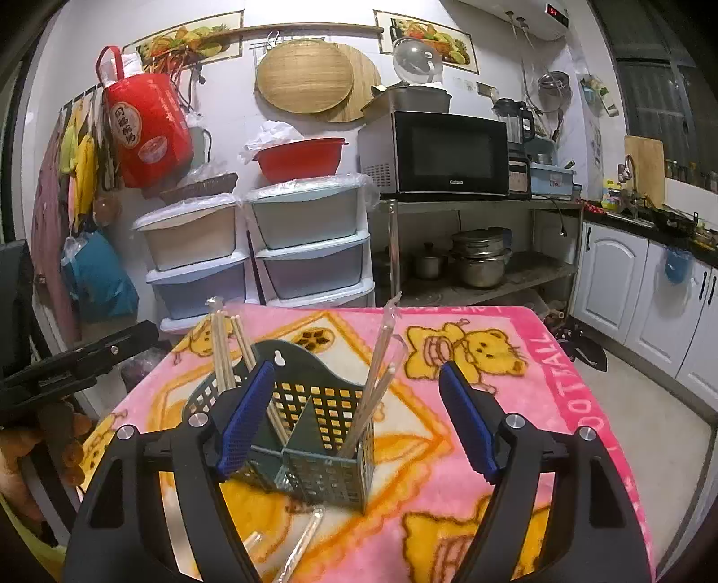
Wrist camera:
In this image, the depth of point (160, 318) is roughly 97.9 centimetres.
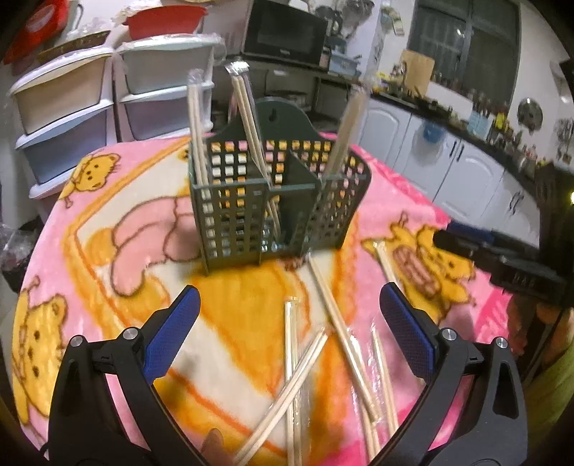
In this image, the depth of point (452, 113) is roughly 136.2 centimetres.
